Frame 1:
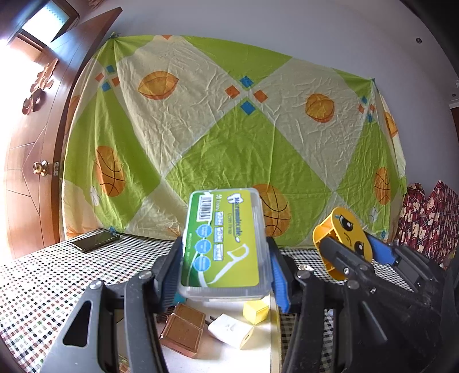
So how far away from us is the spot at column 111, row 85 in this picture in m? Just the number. 0.454
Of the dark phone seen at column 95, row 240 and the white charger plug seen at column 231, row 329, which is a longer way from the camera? dark phone
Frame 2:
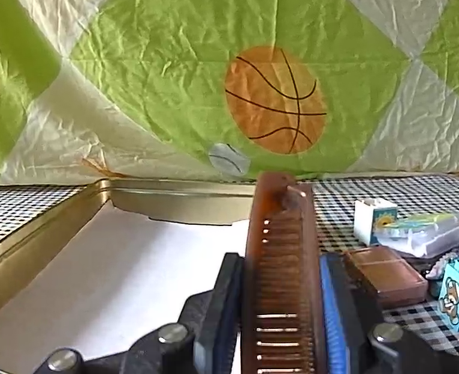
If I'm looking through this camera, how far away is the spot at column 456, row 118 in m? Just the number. 0.559
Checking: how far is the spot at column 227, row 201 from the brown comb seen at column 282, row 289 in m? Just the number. 0.268
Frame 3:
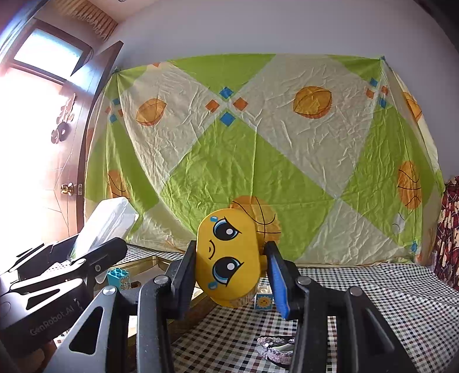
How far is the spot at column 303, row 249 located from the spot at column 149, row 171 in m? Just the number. 0.549
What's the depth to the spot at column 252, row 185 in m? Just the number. 0.493
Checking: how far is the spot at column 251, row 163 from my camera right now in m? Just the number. 0.499
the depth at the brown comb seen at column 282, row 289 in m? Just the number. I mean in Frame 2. 0.111
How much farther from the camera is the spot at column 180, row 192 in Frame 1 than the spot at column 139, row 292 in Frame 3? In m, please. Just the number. 0.446
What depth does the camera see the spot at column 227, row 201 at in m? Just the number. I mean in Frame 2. 0.378
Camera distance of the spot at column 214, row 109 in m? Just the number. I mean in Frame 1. 0.480
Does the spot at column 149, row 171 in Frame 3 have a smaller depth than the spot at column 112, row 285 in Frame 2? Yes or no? no
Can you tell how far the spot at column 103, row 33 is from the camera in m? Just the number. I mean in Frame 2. 0.473
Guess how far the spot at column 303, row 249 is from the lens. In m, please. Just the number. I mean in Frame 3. 0.449
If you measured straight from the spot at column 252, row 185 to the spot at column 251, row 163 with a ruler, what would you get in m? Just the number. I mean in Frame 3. 0.062
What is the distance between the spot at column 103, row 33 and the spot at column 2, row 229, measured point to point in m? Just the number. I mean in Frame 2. 0.296
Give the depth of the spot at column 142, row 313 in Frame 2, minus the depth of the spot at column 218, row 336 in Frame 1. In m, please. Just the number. 0.063
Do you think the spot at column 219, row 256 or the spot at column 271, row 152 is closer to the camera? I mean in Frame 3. spot at column 219, row 256
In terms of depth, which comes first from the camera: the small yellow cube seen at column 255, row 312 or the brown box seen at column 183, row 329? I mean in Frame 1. brown box
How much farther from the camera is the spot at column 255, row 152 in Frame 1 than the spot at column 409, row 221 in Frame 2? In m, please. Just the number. 0.200
